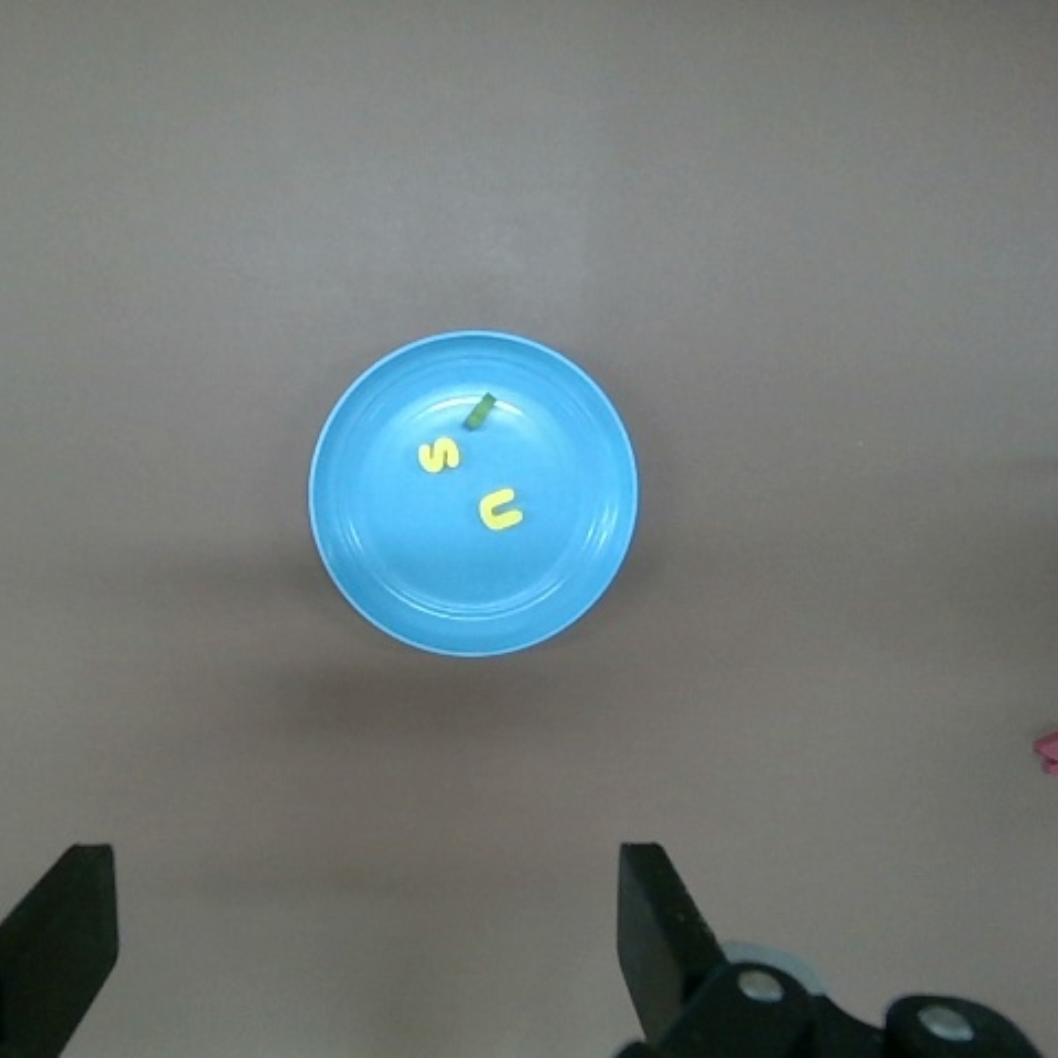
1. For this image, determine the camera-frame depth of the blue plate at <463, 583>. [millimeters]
540
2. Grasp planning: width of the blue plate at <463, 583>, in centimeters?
19.6
